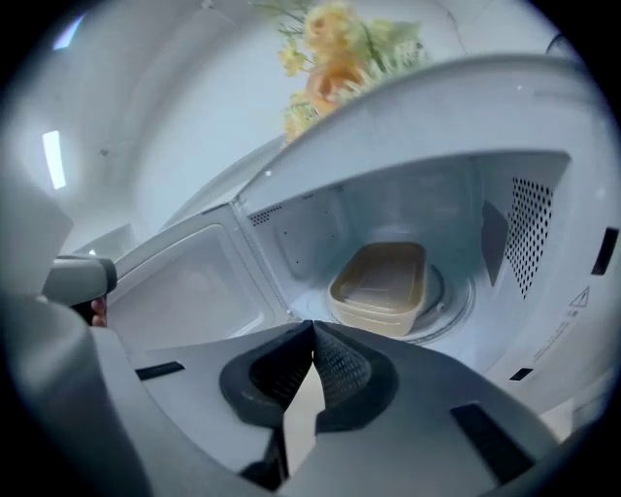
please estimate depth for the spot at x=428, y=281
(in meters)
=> 0.194 meters.
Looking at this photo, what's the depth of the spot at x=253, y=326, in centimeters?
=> 22.5 centimeters.
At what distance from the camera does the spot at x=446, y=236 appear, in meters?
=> 0.236 meters.
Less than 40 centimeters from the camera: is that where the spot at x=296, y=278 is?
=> Yes.
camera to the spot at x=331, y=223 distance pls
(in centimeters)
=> 33.4 centimeters.
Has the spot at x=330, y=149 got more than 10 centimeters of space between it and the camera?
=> No.
